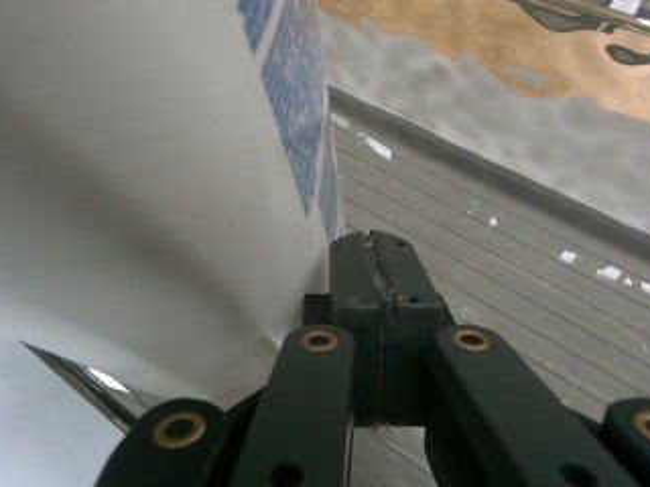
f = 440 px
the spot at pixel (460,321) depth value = 161 mm.
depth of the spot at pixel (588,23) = 124 mm.
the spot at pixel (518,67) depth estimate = 148 mm.
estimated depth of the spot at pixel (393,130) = 202 mm.
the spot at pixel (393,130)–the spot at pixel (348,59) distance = 37 mm.
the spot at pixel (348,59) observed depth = 196 mm.
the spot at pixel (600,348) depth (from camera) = 154 mm.
